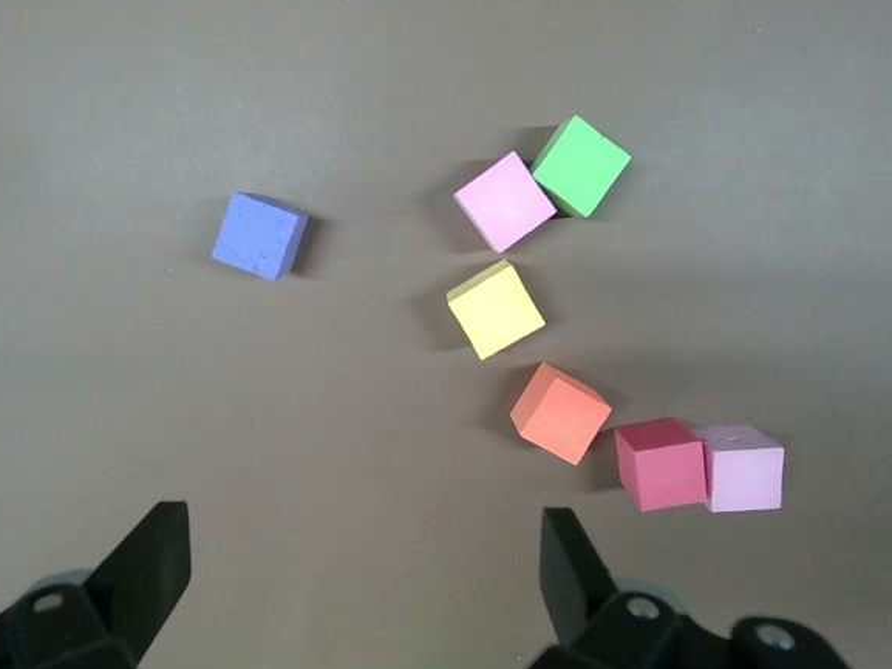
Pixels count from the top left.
- how much distance between gripper fingers and the red block at (558,413)
Measure in cm.
- 39.7 centimetres in a straight line.
- Is the yellow cube at (493,306) less than 20 centimetres from where the fingers end? Reply YES or NO.
- NO
- Is the deep pink block at (662,459) at a distance of less than 100 centimetres from the tips of the gripper fingers? Reply YES or NO.
- YES
